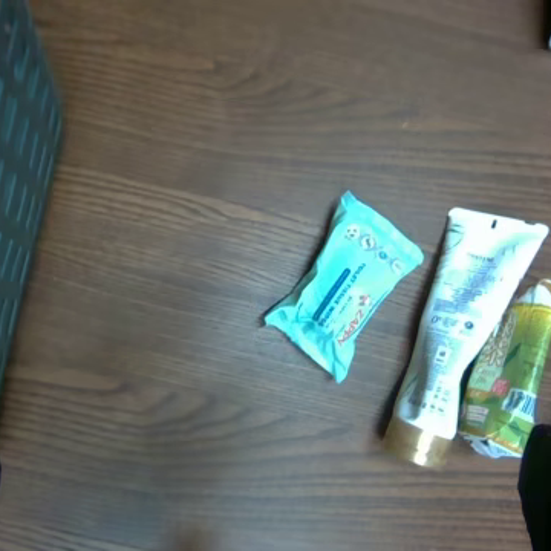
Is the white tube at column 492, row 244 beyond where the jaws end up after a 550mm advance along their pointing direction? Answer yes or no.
no
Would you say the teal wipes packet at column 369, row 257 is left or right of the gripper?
right
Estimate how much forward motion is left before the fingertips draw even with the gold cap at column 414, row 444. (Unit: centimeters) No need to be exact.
20cm
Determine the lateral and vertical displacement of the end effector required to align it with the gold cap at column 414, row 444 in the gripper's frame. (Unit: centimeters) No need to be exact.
right by 12cm; down by 20cm
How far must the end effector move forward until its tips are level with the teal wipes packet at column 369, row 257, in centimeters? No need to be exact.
29cm
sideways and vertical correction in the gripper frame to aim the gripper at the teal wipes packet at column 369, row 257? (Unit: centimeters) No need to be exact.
right by 9cm; down by 9cm
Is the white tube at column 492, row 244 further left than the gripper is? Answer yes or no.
no
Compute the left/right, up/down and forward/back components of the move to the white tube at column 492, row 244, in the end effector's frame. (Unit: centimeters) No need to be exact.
right by 20cm; down by 8cm; forward by 30cm
